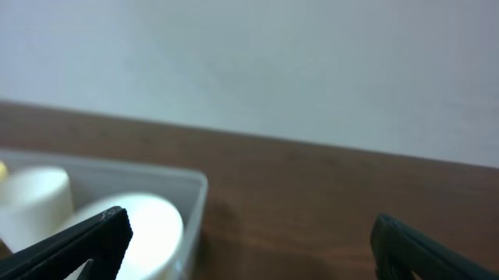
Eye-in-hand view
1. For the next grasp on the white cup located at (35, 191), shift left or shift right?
left
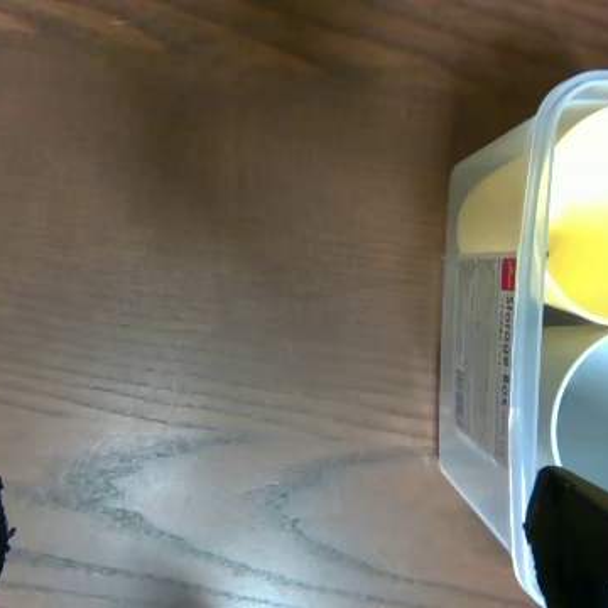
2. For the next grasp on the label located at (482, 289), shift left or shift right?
right
